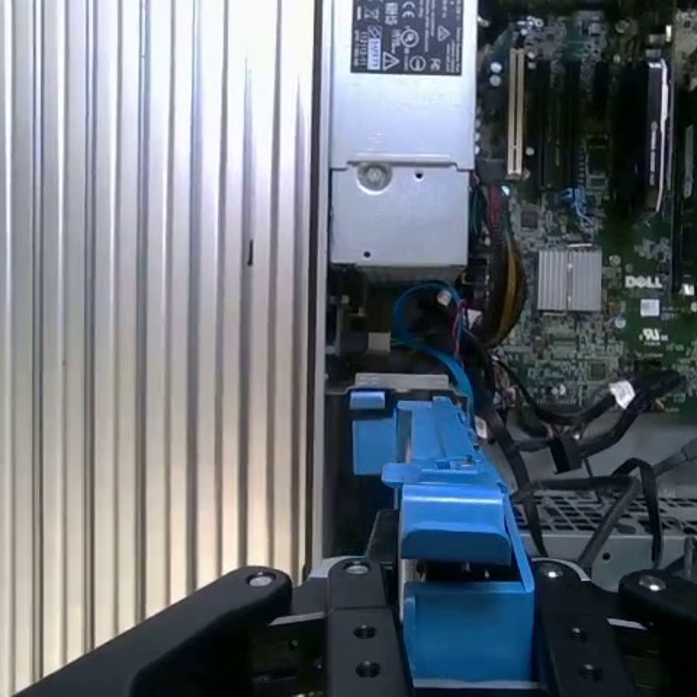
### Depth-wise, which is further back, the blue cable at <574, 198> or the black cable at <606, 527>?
the blue cable

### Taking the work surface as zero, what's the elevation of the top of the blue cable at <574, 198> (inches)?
approx. 1.6 inches

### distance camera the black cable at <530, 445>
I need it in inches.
approx. 16.0 inches

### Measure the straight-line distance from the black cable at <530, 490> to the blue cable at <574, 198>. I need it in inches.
approx. 7.9 inches

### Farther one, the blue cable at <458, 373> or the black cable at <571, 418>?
the black cable

